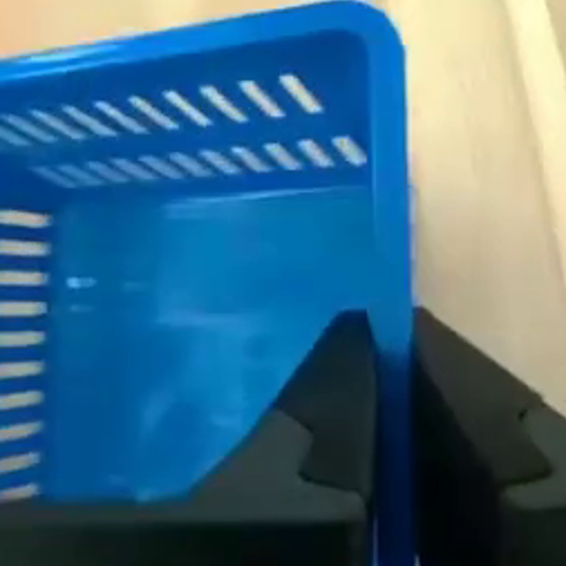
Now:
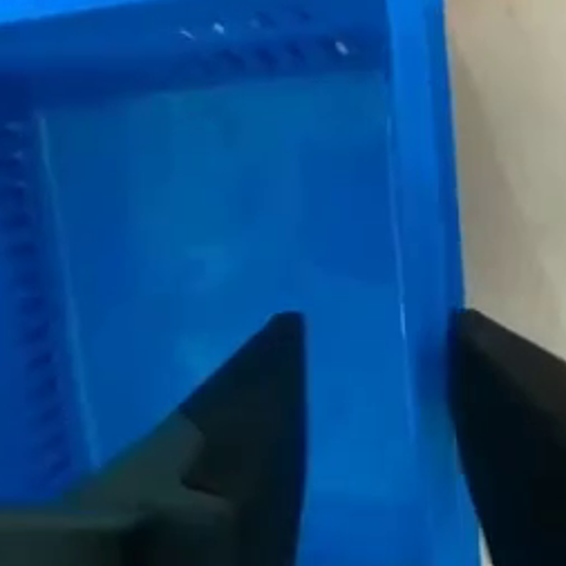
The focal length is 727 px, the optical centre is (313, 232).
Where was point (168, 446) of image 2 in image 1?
on the gripper
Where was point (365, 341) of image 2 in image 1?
out of view
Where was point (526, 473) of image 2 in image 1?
on the gripper
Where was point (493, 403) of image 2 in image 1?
on the gripper
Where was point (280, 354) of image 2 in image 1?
on the gripper
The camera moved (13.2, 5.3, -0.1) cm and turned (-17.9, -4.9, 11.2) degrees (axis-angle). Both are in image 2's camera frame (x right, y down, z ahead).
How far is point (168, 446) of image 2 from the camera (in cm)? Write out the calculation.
Match in image 1: it moves with the camera, so can't triangulate
Depth ≈ 6.6 cm
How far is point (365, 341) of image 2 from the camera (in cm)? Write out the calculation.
Match in image 1: out of view, so can't triangulate
Depth ≈ 18.6 cm
